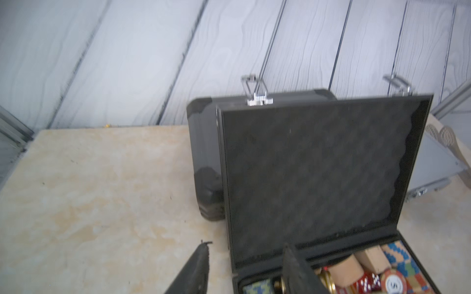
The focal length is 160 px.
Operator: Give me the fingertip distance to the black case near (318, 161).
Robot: 0.150 m
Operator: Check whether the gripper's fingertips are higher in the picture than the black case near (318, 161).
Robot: no
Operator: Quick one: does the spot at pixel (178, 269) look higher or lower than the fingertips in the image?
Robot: lower
